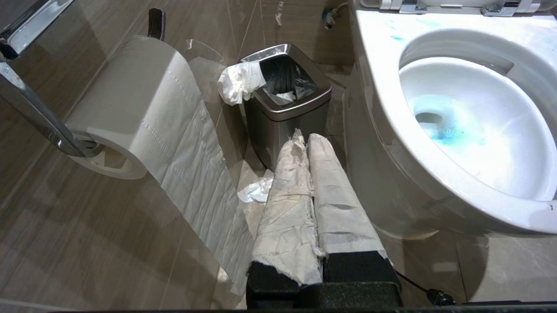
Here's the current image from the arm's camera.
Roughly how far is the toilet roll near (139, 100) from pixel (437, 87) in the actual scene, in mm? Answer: 652 mm
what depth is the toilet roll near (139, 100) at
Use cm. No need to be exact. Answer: 20 cm
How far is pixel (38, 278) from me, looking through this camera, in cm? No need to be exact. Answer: 23 cm
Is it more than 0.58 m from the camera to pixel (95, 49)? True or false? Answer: false
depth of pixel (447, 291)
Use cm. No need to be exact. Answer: 69 cm
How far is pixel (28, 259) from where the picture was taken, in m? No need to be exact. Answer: 0.22 m
